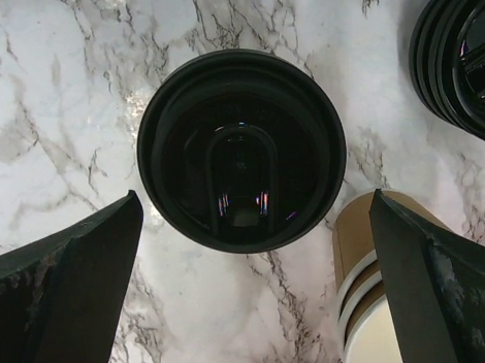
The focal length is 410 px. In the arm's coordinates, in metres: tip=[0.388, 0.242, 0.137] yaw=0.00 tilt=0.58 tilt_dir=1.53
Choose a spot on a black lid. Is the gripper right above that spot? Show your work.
Black lid: at (240, 151)
Spot straight below the gripper: (254, 188)
Offset right in the picture ≈ -0.005 m
Offset up in the picture ≈ 0.016 m
Picture right, in the arm's axes = (cos(yaw), sin(yaw)) = (cos(0.00), sin(0.00)) = (1.000, 0.000)
Picture up, in the arm's axes = (-sin(yaw), cos(yaw)) = (0.000, 1.000)
Move = offset right × picture right + offset up × picture up = -0.005 × (1.000, 0.000) + 0.016 × (0.000, 1.000) = (-0.005, 0.016) m
Target = tip + move = (0.388, 0.242) + (-0.005, 0.016) = (0.383, 0.258) m
Length of the move = √((-0.005)² + 0.016²) = 0.017 m
Lined up (within 0.02 m)? 0.017 < 0.02, so yes
